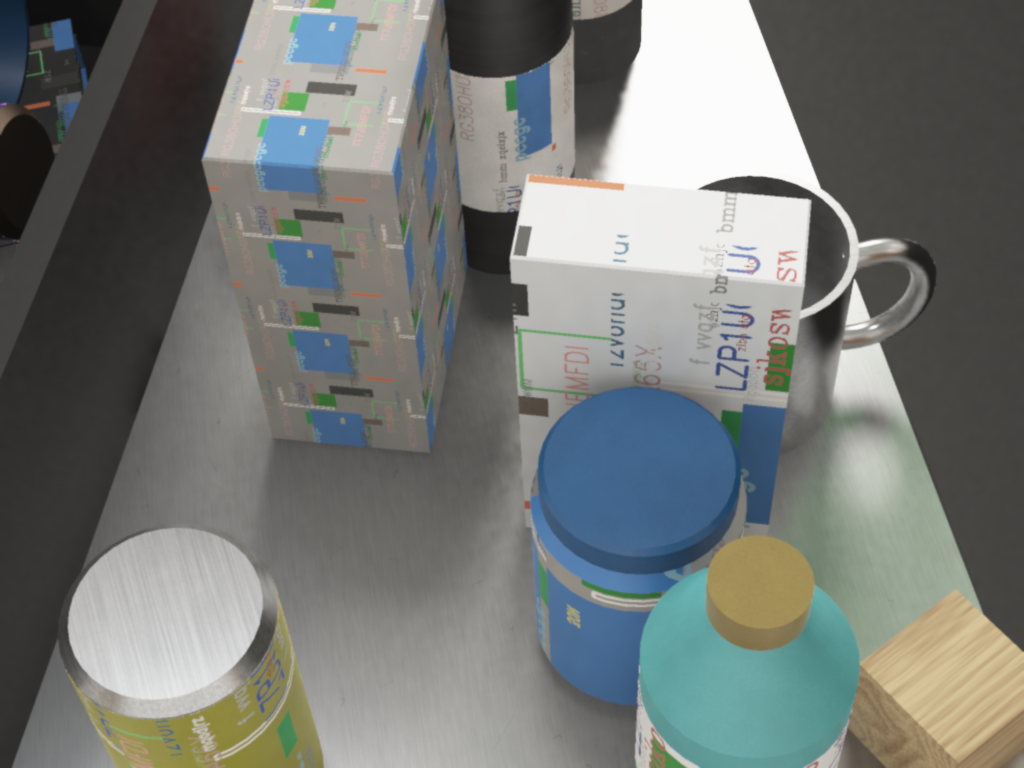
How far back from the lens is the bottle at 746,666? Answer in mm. Looks like 511 mm.
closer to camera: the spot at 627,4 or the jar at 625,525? the jar at 625,525
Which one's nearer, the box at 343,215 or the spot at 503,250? The box at 343,215 is closer.
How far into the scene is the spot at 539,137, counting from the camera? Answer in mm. It's roughly 704 mm from the lens.
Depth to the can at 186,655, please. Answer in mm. 525 mm from the camera.
